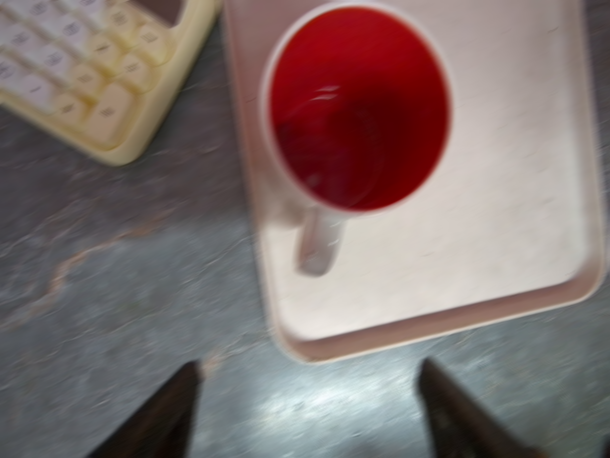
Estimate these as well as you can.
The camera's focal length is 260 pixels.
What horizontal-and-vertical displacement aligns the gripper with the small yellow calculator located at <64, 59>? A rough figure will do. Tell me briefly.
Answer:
0.14 metres to the left and 0.10 metres up.
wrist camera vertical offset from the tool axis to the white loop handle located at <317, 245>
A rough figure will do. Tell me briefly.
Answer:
0.03 metres up in the wrist view.
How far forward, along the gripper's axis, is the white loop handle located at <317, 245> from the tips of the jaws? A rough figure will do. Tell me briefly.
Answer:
The white loop handle located at <317, 245>: 0.04 metres.
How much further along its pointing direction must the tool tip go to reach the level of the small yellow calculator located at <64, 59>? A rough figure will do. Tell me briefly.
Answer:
0.11 metres forward.
